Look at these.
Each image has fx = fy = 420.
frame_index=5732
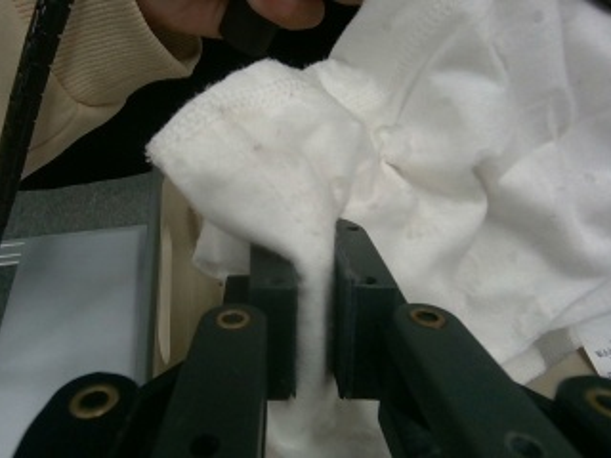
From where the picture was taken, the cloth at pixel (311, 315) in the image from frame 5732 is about 9 cm away.
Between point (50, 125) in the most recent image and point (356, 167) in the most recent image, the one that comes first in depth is point (356, 167) in the most recent image.
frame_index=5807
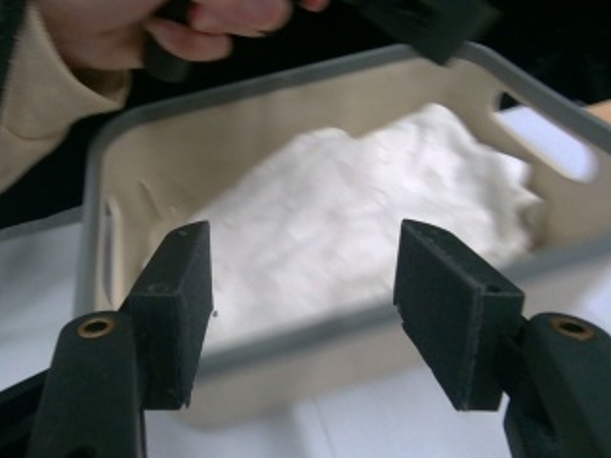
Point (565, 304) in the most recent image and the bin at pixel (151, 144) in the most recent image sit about 27 cm from each other.
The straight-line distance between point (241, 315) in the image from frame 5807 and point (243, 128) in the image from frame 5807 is 14 cm.
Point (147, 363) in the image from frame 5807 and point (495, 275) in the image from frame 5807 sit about 6 cm from each other.
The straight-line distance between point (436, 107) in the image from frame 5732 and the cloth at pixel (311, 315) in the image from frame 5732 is 10 cm.
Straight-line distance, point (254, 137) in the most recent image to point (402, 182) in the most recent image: 11 cm.
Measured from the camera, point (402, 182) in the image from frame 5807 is 28 cm away.
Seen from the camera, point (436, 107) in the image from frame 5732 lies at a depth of 16 cm.
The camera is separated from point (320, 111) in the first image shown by 12 cm.
